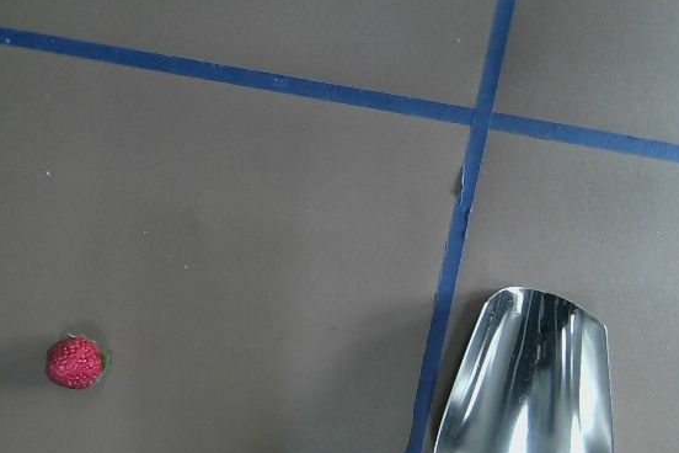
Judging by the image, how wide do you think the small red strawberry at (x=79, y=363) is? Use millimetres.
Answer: 32 millimetres.
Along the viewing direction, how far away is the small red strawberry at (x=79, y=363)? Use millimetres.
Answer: 333 millimetres.
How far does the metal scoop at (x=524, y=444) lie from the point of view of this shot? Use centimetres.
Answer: 32.2 centimetres.
